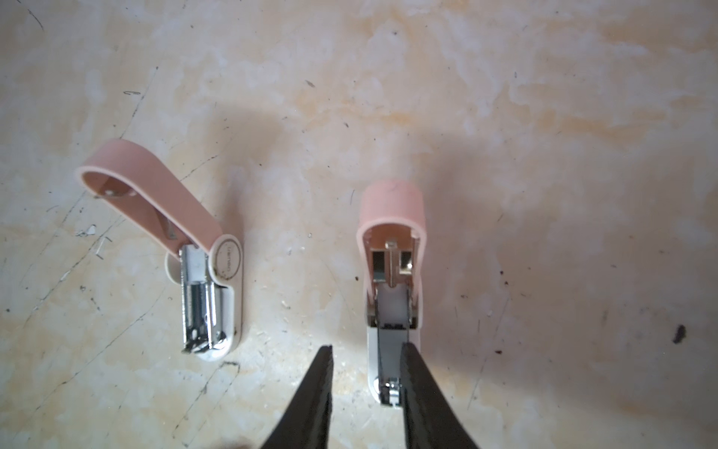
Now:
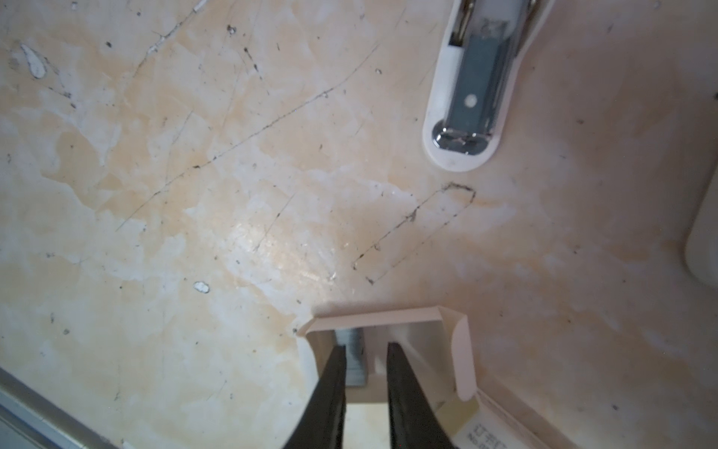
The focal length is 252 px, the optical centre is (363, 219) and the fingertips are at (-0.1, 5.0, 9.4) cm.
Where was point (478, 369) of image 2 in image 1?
out of view
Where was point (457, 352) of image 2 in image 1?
out of view
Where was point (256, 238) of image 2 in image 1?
[106, 429]
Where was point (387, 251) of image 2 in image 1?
[193, 419]
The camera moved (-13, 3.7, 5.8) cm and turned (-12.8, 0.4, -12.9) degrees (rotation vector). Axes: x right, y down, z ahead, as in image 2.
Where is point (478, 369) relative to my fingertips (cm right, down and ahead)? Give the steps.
Match in image 1: out of view, so can't triangulate
Depth ≈ 10.7 cm
Right of the camera ≈ 4.9 cm
Down from the camera ≈ 6.0 cm
Offset = (right, down, depth) − fingertips = (4.9, 6.0, 10.7) − (-0.1, 5.0, 9.4) = (5.0, 1.0, 1.3) cm
Between the fingers? maybe
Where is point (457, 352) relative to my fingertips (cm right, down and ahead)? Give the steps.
Match in image 1: out of view, so can't triangulate
Depth ≈ 9.4 cm
Right of the camera ≈ 3.5 cm
Down from the camera ≈ 4.7 cm
Offset = (right, down, depth) − fingertips = (3.5, 4.7, 9.4) − (-0.1, 5.0, 9.4) = (3.6, -0.3, 0.0) cm
Between the fingers? maybe
